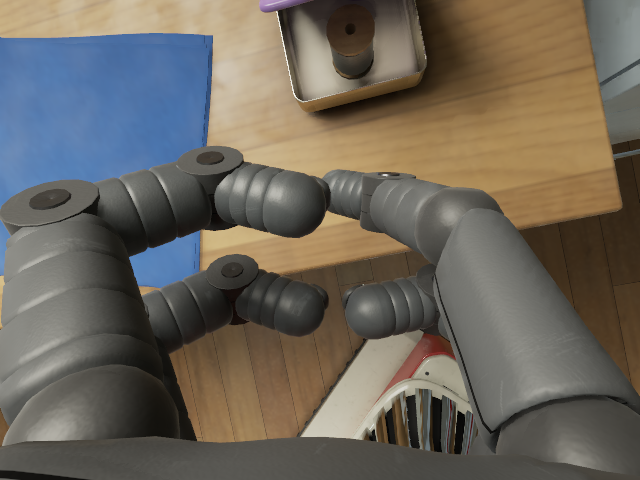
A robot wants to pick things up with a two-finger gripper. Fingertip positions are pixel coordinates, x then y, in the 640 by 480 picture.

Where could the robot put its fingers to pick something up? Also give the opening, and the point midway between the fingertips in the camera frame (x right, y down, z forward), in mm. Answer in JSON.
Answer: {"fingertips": [[314, 57], [390, 46]], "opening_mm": 52, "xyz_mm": [22, -130, 261]}

